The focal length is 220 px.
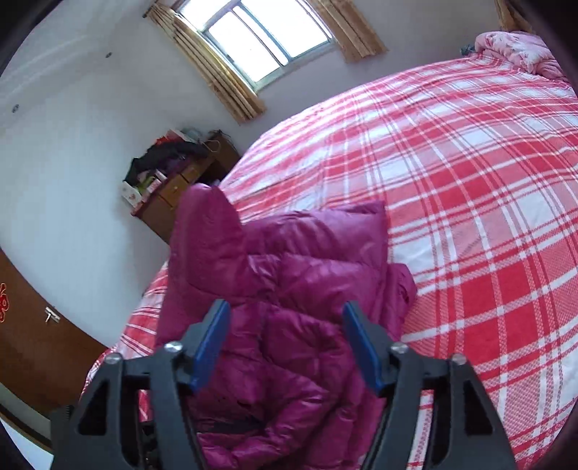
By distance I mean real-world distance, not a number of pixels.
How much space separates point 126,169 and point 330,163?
219.2cm

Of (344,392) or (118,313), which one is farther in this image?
(118,313)

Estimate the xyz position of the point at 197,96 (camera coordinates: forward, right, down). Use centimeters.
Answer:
(182.4, -89.7, -156.9)

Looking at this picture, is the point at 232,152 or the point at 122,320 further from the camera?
the point at 232,152

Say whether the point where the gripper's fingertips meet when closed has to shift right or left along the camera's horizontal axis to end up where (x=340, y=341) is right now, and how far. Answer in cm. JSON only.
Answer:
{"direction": "right", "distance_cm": 3.6}

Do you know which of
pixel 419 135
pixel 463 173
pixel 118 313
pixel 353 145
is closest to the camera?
pixel 463 173

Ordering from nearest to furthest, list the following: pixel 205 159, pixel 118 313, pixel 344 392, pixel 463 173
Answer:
pixel 344 392 → pixel 463 173 → pixel 118 313 → pixel 205 159

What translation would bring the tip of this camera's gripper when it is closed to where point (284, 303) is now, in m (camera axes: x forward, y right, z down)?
(0.032, 0.000, 0.006)

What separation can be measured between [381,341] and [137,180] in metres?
2.140

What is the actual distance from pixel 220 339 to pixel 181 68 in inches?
103.24

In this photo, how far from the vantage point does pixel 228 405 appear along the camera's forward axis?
0.125 meters

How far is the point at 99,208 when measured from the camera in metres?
1.493

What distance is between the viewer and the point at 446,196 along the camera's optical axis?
205 millimetres

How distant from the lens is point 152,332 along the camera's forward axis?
0.390m

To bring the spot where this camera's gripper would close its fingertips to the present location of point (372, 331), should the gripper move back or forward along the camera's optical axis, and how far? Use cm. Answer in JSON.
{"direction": "back", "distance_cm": 4.3}

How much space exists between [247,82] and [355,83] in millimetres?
1003

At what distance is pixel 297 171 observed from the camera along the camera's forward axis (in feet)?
1.633

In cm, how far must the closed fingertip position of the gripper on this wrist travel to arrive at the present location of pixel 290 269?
4.5

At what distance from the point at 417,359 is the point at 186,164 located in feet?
6.622

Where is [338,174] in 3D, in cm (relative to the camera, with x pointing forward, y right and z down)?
(37.8, 10.0, -12.7)

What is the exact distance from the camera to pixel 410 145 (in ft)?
1.014

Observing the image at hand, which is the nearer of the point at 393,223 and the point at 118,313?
the point at 393,223

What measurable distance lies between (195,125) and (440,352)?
269.2 centimetres

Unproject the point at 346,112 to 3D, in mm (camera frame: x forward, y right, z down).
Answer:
(626, 214, -444)

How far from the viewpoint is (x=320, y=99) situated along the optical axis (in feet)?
5.388

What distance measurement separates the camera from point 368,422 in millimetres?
105

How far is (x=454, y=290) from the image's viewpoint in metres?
0.143
